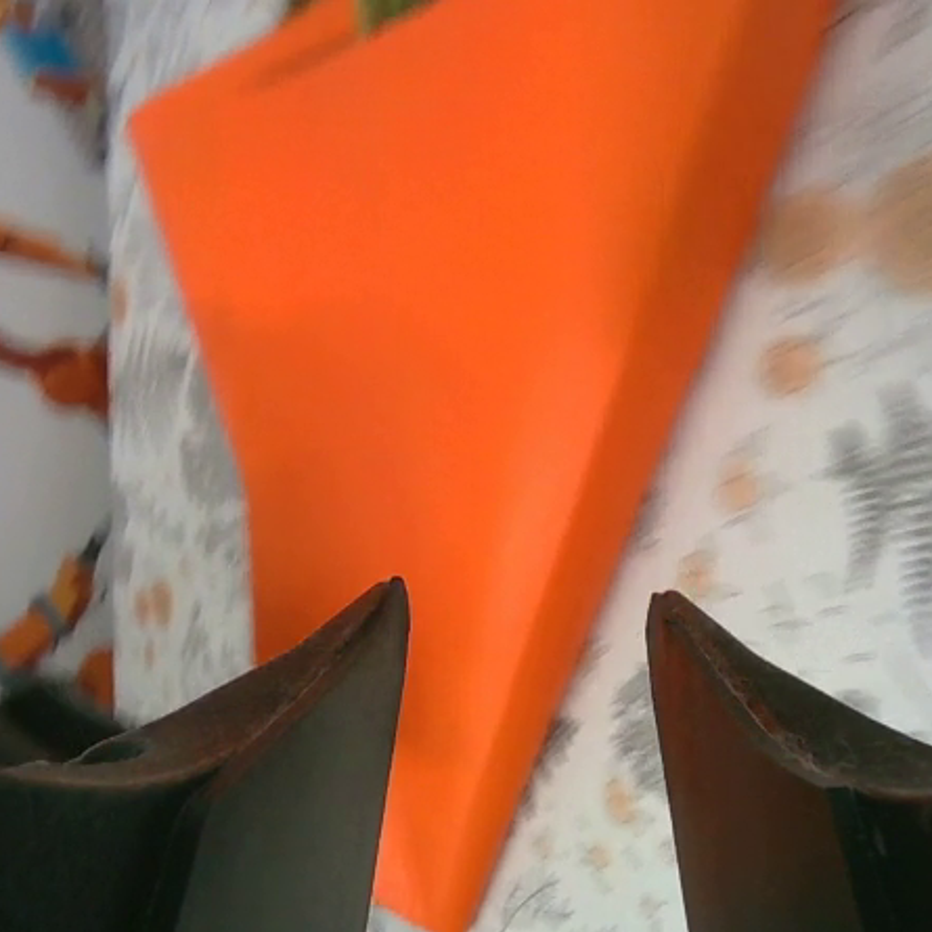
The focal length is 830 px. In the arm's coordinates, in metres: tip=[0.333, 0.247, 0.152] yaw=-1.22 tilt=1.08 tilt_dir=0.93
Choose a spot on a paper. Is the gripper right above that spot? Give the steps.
Paper: at (470, 338)
Where the gripper would land: (857, 551)
Error right in the picture ≈ -0.107 m
Error up in the picture ≈ 0.069 m
Picture right, in the arm's axes = (cos(yaw), sin(yaw)) = (cos(-1.22), sin(-1.22)) = (0.344, -0.939)
Picture up, in the arm's axes = (-sin(yaw), cos(yaw)) = (0.939, 0.344)
Move = error right × picture right + error up × picture up = -0.107 × (0.344, -0.939) + 0.069 × (0.939, 0.344) = (0.028, 0.124) m
Goal = tip + move = (0.333, 0.247) + (0.028, 0.124) = (0.361, 0.371) m
Length of the move = √(0.028² + 0.124²) = 0.127 m
Lined up (within 0.02 m)? 0.127 ≥ 0.02, so no
